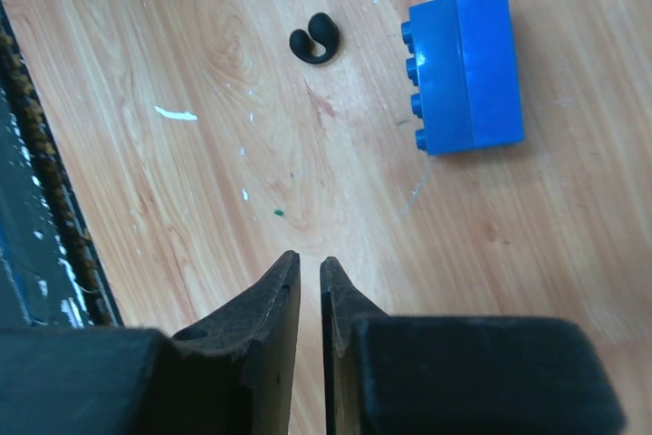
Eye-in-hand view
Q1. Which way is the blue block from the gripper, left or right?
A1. Right

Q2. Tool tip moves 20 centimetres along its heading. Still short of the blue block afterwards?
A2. No

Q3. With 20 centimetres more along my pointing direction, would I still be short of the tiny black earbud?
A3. No

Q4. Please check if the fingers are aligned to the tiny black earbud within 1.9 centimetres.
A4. No

